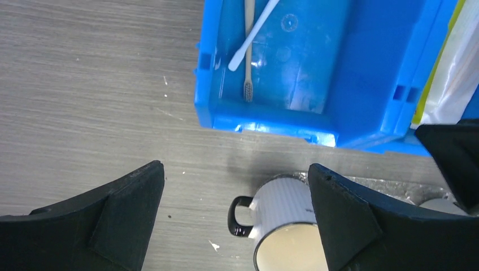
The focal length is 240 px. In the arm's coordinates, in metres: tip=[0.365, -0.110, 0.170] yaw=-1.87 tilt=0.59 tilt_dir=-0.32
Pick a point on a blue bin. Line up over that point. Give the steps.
Blue bin: pixel (344, 52)
Spot straight below the gripper: (235, 128)
Error right in the image ≈ 0.118 m
Error up in the image ≈ 0.074 m
Image right, in the arm's axes = (cos(yaw), sin(yaw)) = (cos(-1.87), sin(-1.87)) = (-0.295, -0.956)
Image up, in the arm's axes = (-sin(yaw), cos(yaw)) = (0.956, -0.295)
Move = error right × image right + error up × image up = 0.118 × (-0.295, -0.956) + 0.074 × (0.956, -0.295) = (0.036, -0.135) m
New position = tip + move = (0.365, -0.110) + (0.036, -0.135) = (0.401, -0.245) m
Length of the move = √(0.036² + (-0.135)²) = 0.140 m
Lined up before moving (within 0.02 m)? 0.140 ≥ 0.02, so no
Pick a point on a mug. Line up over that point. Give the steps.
Mug: pixel (283, 232)
Spot straight below the gripper: (235, 128)
Error right in the image ≈ 0.045 m
Error up in the image ≈ -0.093 m
Image right, in the arm's axes = (cos(yaw), sin(yaw)) = (cos(-1.87), sin(-1.87)) = (-0.295, -0.956)
Image up, in the arm's axes = (-sin(yaw), cos(yaw)) = (0.956, -0.295)
Move = error right × image right + error up × image up = 0.045 × (-0.295, -0.956) + (-0.093) × (0.956, -0.295) = (-0.102, -0.016) m
New position = tip + move = (0.365, -0.110) + (-0.102, -0.016) = (0.263, -0.126) m
Length of the move = √((-0.102)² + (-0.016)²) = 0.103 m
Lined up before moving (within 0.02 m)? 0.103 ≥ 0.02, so no
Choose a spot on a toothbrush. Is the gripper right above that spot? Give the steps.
Toothbrush: pixel (238, 56)
Spot straight below the gripper: (235, 128)
Error right in the image ≈ 0.004 m
Error up in the image ≈ 0.068 m
Image right, in the arm's axes = (cos(yaw), sin(yaw)) = (cos(-1.87), sin(-1.87)) = (-0.295, -0.956)
Image up, in the arm's axes = (-sin(yaw), cos(yaw)) = (0.956, -0.295)
Move = error right × image right + error up × image up = 0.004 × (-0.295, -0.956) + 0.068 × (0.956, -0.295) = (0.064, -0.024) m
New position = tip + move = (0.365, -0.110) + (0.064, -0.024) = (0.429, -0.134) m
Length of the move = √(0.064² + (-0.024)²) = 0.068 m
Lined up (within 0.02 m)? 0.068 ≥ 0.02, so no
